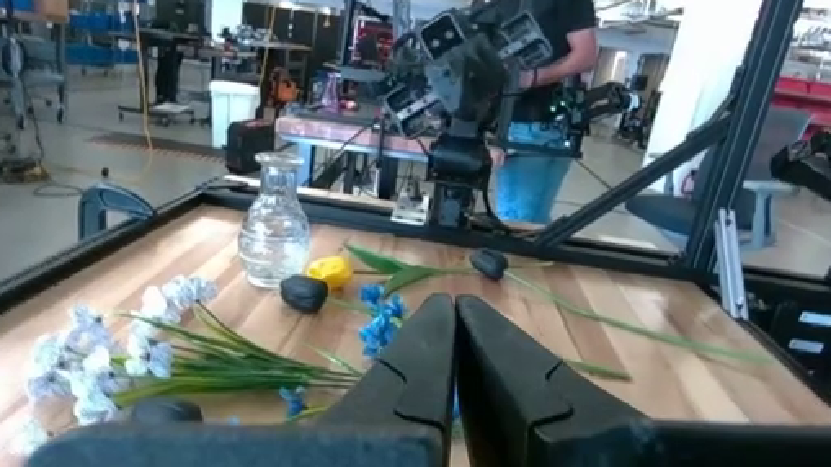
Measure the gap from the fingertips to the dark tulip seen at column 302, row 291.
Options: 0.414 m | 0.634 m
0.414 m
